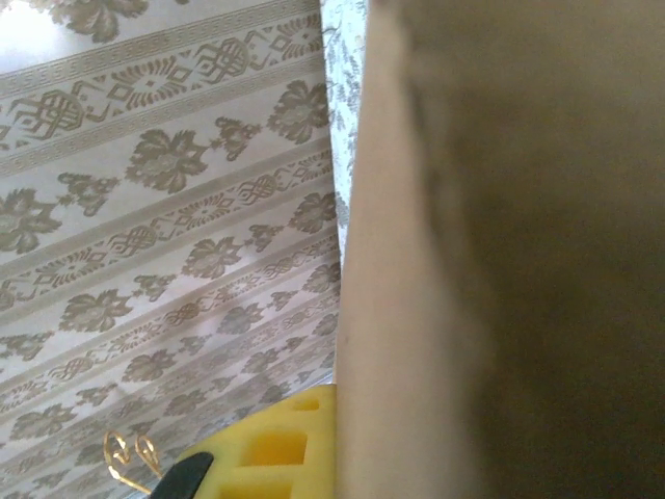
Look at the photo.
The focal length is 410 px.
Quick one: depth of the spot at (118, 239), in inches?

15.4

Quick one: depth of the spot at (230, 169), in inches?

15.9

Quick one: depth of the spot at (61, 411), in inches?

20.1

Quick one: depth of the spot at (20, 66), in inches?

10.4

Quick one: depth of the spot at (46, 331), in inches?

16.4

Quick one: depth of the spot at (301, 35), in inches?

13.7

